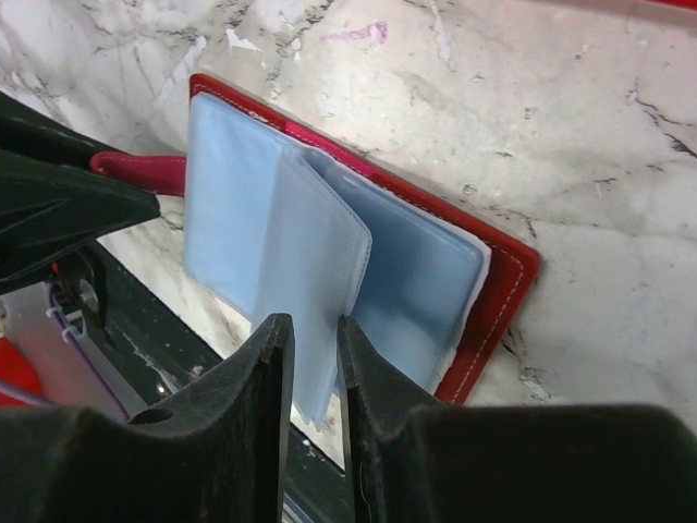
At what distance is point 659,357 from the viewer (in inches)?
4.77

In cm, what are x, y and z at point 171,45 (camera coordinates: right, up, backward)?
(-7.9, 9.6, -20.7)

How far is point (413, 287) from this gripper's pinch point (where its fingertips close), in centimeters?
3.3

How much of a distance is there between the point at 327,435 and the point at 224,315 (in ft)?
0.276

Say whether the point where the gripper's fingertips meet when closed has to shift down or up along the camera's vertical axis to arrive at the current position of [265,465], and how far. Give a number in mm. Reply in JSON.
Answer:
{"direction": "down", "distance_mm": 19}

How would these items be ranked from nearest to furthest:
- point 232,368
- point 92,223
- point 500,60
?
1. point 232,368
2. point 500,60
3. point 92,223

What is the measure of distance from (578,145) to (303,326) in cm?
10.9

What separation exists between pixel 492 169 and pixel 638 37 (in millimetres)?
44

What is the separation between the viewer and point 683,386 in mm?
120

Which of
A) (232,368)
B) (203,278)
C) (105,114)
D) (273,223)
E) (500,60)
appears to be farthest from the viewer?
(105,114)

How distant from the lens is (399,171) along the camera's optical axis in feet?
0.501

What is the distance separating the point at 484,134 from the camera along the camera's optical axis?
0.429ft

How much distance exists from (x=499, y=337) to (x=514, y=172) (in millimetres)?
50

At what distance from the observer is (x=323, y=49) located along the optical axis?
155 mm

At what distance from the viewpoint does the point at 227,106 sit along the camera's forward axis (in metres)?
0.183

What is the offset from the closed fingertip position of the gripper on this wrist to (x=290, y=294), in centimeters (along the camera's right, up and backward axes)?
(-1.1, 0.7, -3.1)

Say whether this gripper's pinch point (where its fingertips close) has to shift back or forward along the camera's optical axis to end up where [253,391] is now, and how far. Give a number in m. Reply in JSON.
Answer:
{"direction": "back", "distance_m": 0.064}

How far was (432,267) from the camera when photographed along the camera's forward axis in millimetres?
144

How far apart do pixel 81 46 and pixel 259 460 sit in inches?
10.80

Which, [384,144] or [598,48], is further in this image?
[384,144]

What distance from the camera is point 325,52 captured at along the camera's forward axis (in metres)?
0.155

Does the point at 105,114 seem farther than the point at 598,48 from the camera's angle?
Yes

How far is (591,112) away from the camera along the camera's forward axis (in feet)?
0.369

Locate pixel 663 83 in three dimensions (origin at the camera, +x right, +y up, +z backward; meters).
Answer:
(0.067, 0.038, -0.102)

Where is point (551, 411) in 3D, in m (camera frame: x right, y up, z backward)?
(0.014, -0.011, -0.034)

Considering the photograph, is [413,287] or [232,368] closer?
[232,368]

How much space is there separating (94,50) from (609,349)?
28.2 cm
